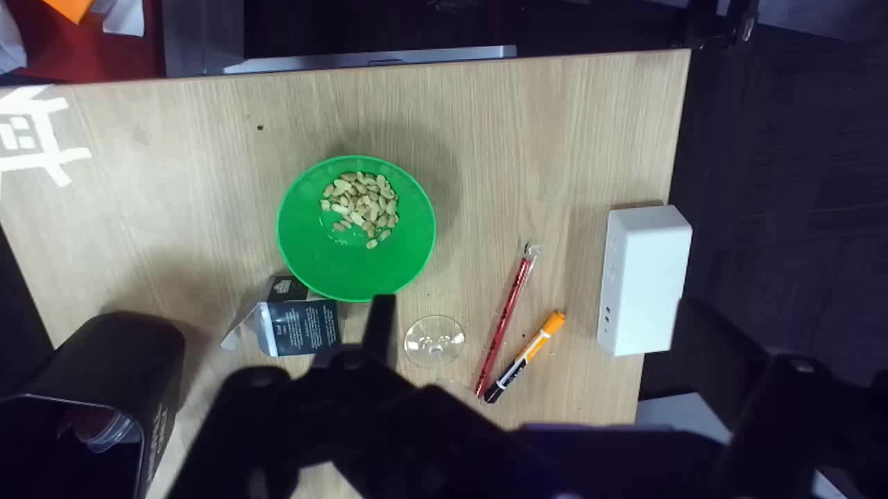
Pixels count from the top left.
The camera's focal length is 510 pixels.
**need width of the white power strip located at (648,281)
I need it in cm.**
Around 9.3 cm across.

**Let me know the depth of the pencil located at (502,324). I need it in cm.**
Looks like 66.2 cm.

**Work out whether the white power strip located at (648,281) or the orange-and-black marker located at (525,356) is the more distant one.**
Farther: the orange-and-black marker

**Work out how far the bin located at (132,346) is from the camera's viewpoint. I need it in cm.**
51.3 cm, roughly.

